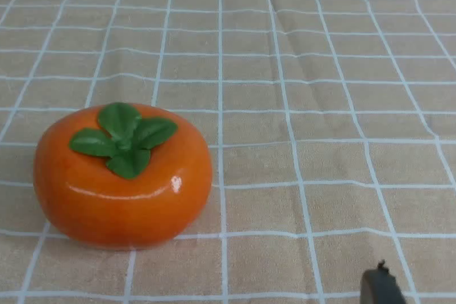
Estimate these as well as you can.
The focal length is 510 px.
Q1. How much distance separates the camera from the orange persimmon at [121, 175] (cm)? Leave out the unit.
A1. 24.1

Q2. Tell me if the orange persimmon at [121, 175] would slide into a 4 cm opening without touching the sides. Yes or no?
A2. No

